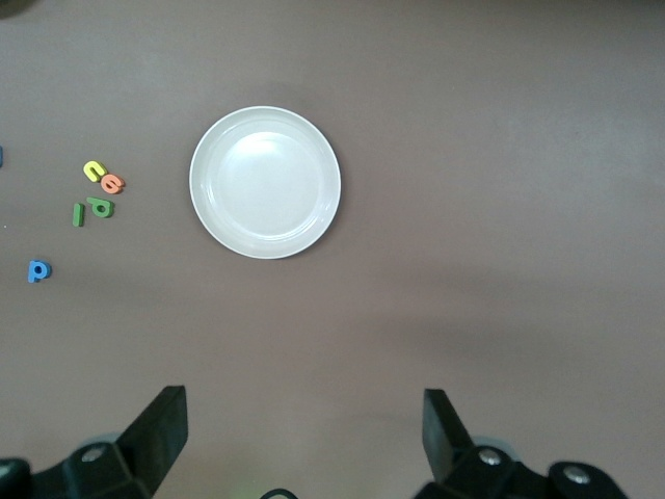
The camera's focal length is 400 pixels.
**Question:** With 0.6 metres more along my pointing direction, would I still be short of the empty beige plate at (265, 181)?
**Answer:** no

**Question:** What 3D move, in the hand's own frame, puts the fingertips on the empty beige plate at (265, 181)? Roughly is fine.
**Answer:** 8 centimetres left, 11 centimetres up and 40 centimetres forward

